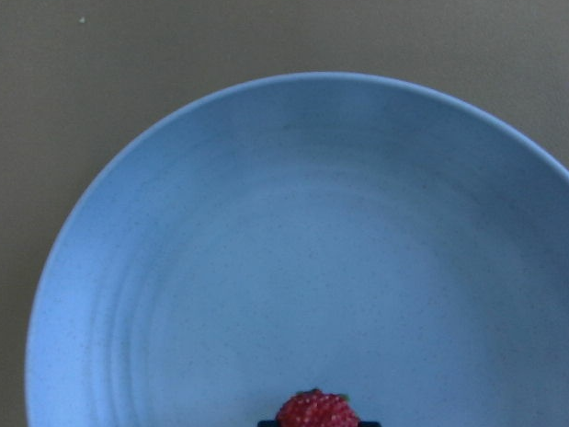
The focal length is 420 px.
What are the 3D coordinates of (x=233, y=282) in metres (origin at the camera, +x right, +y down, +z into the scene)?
(-0.022, 0.029, 0.183)

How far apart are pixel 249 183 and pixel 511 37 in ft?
0.384

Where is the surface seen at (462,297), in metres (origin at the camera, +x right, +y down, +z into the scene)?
(0.069, 0.033, 0.165)

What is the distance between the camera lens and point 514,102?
0.531 ft

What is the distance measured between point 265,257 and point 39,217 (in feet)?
0.375

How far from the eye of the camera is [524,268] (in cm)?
15.9

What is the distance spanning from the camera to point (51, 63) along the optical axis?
20.6cm

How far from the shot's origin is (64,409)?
17.4 cm

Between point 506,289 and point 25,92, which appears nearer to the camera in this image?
point 506,289

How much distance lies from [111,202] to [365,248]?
0.105 metres

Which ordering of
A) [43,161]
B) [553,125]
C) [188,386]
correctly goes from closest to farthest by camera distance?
[553,125], [188,386], [43,161]

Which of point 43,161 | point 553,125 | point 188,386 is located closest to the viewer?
point 553,125

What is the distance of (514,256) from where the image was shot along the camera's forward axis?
0.526 feet

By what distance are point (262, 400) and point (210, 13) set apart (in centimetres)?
17.0

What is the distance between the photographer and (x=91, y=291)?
180 mm

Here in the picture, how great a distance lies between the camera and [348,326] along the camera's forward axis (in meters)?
0.172

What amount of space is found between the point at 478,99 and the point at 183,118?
0.376 feet

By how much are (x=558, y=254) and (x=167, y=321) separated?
6.17 inches

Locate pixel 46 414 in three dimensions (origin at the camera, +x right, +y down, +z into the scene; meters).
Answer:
(-0.096, 0.081, 0.170)

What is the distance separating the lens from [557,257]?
0.154 m

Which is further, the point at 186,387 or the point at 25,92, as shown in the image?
the point at 25,92

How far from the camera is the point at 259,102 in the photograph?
163 millimetres

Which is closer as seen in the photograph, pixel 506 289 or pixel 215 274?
pixel 506 289
